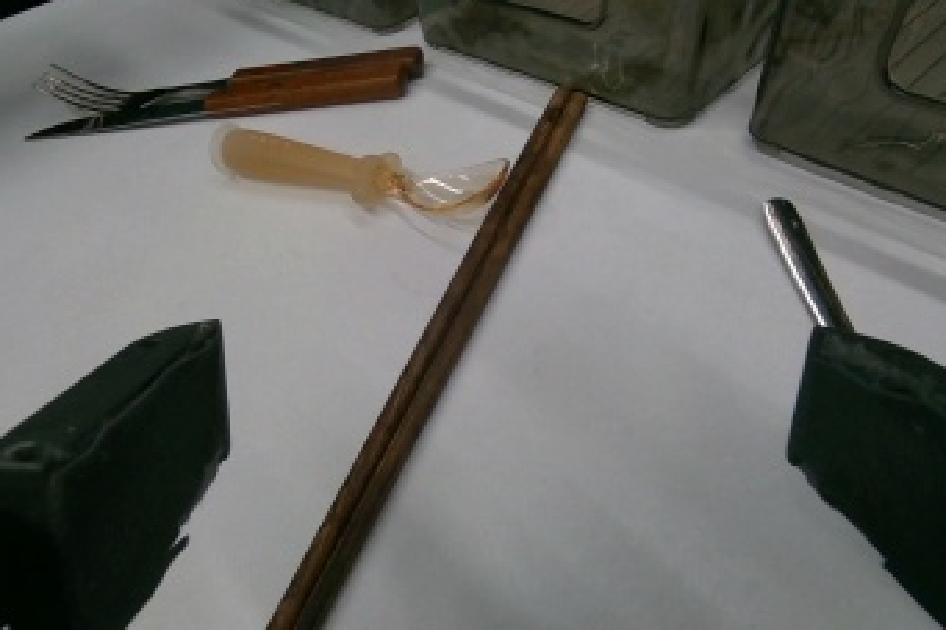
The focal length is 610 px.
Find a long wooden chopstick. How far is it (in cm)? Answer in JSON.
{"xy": [309, 595], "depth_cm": 13.2}
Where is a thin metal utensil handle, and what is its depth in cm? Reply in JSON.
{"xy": [794, 248], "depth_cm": 17.3}
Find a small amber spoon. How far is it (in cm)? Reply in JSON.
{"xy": [256, 154], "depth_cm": 23.6}
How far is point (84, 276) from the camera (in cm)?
22.7
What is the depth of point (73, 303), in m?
0.22
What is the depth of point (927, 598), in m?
0.07
